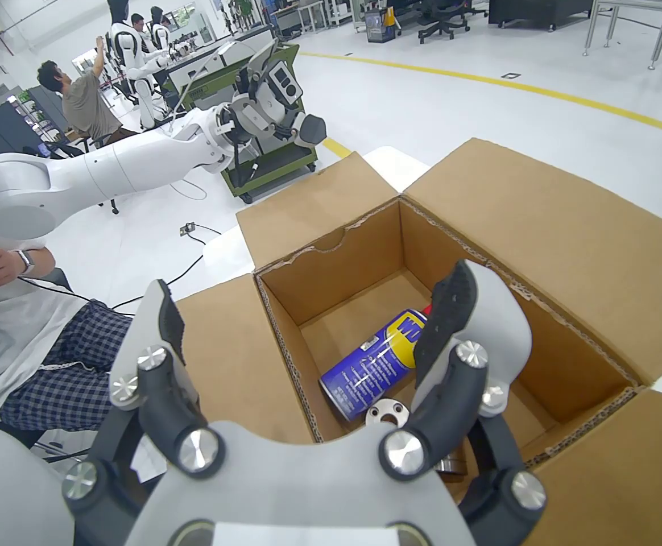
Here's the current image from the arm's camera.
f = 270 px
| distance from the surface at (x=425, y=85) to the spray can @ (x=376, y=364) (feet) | 9.5 |
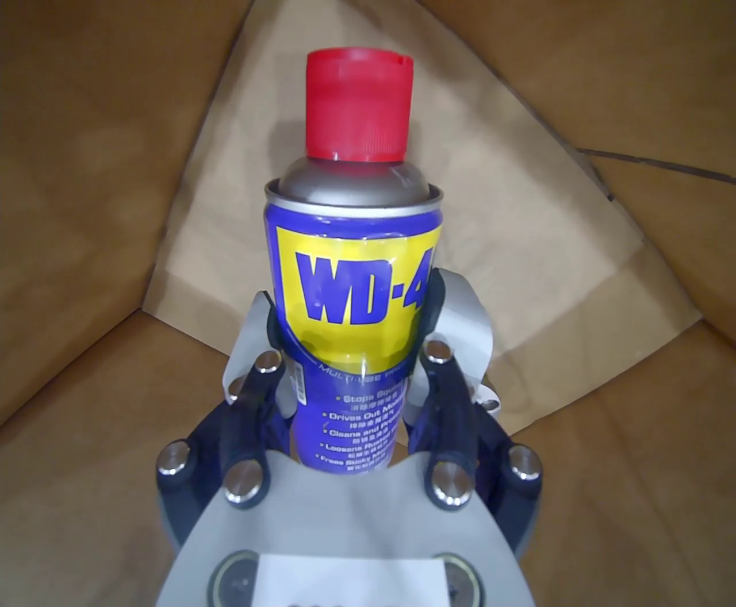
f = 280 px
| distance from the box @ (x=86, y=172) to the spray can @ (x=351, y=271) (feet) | 0.3 |
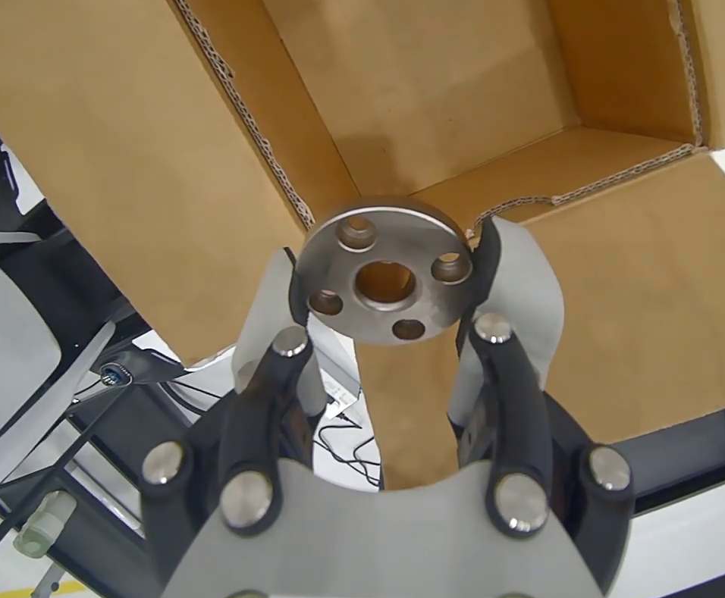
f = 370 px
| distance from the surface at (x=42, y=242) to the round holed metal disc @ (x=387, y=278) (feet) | 2.4 |
